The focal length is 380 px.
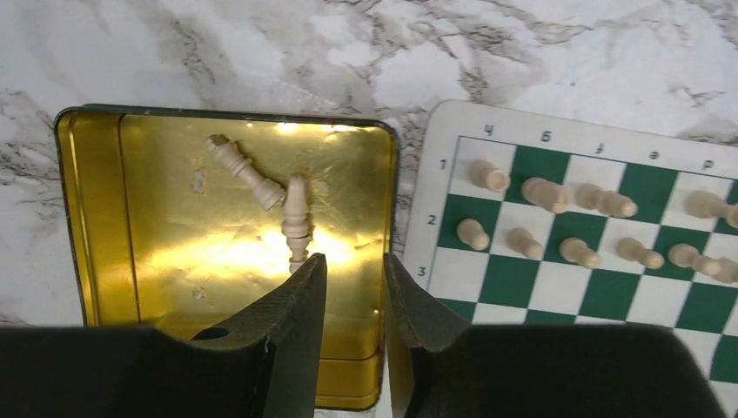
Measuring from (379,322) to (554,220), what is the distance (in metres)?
0.138

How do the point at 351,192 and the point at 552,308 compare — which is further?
the point at 552,308

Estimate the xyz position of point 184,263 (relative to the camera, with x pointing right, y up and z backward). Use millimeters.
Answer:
(-127, -34, -254)

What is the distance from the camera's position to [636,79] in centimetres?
23.1

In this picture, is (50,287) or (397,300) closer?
(397,300)

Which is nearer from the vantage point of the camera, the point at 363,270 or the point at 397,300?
the point at 397,300

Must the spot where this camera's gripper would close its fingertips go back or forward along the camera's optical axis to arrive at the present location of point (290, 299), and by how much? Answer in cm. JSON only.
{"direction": "back", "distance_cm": 5.3}

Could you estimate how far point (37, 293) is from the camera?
26.2cm

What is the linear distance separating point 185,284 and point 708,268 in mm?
340

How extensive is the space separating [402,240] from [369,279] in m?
0.035

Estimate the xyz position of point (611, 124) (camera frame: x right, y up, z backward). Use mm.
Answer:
(152, 57, -238)

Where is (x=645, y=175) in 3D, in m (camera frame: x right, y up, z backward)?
(0.179, 0.025, -0.245)

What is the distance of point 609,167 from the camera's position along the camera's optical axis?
0.799ft

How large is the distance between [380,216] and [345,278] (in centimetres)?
5.0

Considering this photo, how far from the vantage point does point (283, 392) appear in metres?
0.071

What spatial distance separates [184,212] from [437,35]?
0.637 ft

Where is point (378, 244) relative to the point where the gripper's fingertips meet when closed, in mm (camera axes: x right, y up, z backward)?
(11, -2, -104)

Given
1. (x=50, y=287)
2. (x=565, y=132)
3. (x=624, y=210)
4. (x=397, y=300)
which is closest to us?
(x=397, y=300)

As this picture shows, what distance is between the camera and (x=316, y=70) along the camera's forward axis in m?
0.228

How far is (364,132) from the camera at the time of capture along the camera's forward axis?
0.234 m

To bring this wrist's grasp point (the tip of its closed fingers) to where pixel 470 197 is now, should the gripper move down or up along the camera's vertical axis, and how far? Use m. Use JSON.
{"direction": "up", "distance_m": 0.029}

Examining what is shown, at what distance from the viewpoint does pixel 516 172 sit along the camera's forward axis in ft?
0.799

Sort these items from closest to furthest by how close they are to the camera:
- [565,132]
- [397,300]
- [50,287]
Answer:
[397,300] → [565,132] → [50,287]

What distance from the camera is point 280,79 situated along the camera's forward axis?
22.9cm

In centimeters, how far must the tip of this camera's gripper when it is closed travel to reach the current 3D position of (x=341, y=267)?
11.0

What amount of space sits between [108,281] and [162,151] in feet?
0.280

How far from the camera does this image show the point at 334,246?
0.253 meters
